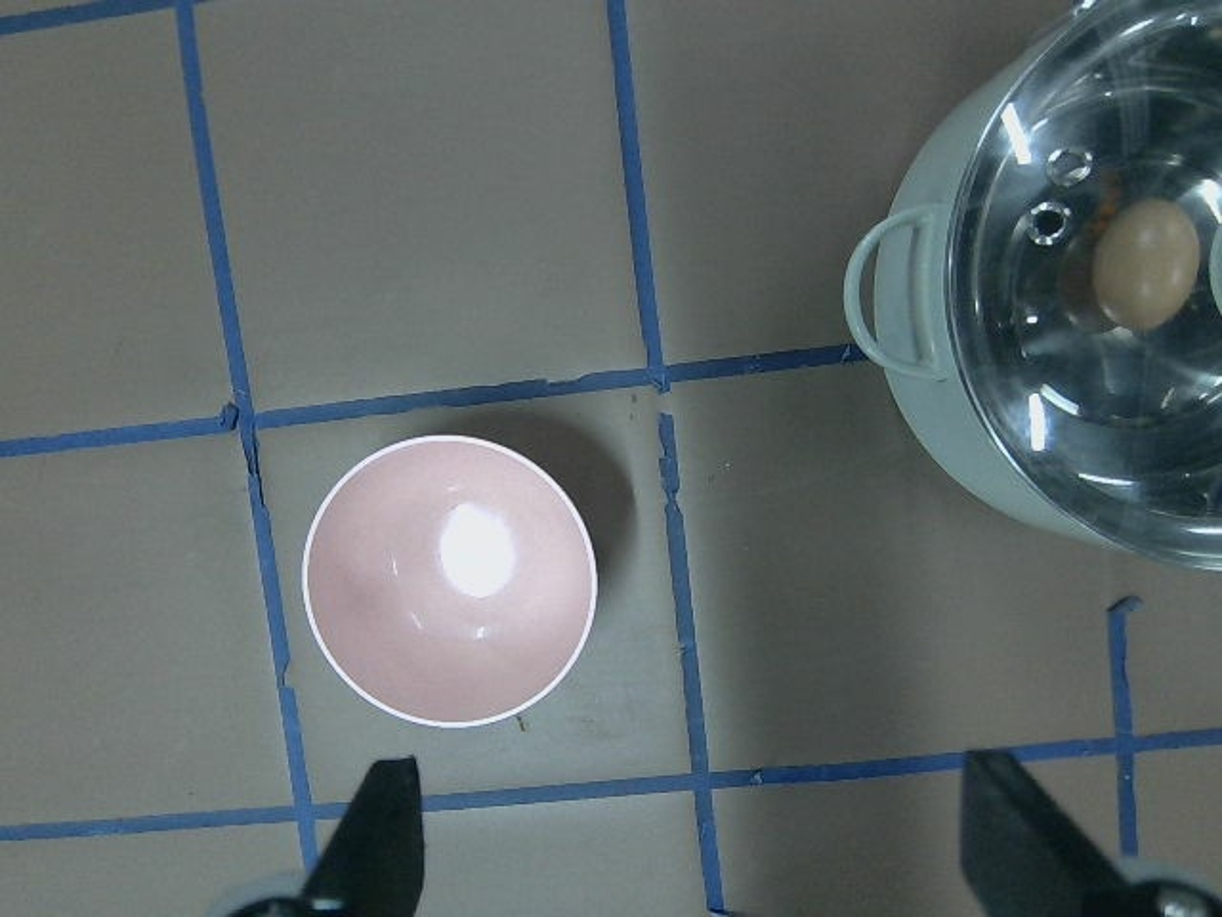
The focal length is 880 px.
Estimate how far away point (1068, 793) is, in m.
0.502
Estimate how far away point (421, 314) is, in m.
0.498
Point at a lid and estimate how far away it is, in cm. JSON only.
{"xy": [1089, 211], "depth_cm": 42.1}
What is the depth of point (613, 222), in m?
0.486
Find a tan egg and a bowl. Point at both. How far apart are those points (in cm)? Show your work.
Tan egg: pixel (1148, 256), depth ~ 39.5 cm
Bowl: pixel (451, 577), depth ~ 50.7 cm
Gap across the image ~ 37.0 cm
Depth gap = 50.7 - 39.5 = 11.2 cm
Distance = sqrt(gap across the image**2 + depth gap**2) = sqrt(37.0**2 + 11.2**2) = 38.7 cm
